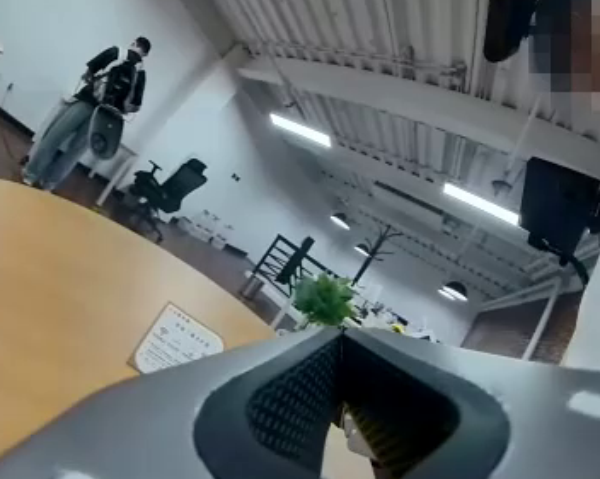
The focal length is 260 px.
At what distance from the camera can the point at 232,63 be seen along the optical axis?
362.1 cm

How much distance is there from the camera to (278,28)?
2.685 m

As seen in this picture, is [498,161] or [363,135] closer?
[498,161]

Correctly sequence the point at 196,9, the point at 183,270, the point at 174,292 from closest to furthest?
the point at 174,292 → the point at 183,270 → the point at 196,9

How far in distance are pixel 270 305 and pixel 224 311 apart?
331.6 centimetres

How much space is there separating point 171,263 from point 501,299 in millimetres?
5545

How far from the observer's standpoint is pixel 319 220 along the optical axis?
5.435 meters

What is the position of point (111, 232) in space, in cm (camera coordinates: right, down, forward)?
(-61.6, -0.6, 76.5)

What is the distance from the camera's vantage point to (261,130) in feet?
16.223

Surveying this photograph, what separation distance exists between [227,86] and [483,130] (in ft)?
12.653

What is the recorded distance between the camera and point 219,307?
2.762ft

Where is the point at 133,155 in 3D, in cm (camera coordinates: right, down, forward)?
(-197.9, -91.5, 270.6)

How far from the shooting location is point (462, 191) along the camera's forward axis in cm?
243.9

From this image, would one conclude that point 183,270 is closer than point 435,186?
Yes

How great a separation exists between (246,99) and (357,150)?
7.544 ft

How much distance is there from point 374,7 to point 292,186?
4.361 meters

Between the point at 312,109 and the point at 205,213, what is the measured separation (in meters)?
2.784

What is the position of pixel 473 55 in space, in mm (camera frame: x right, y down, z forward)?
(1412, -1505, 1494)

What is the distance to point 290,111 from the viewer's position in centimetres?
463.0

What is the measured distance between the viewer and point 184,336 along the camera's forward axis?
39.9 centimetres

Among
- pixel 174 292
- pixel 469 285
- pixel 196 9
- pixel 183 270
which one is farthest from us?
pixel 469 285

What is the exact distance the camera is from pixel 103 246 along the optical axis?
66.0cm

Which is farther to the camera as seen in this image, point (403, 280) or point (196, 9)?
point (403, 280)
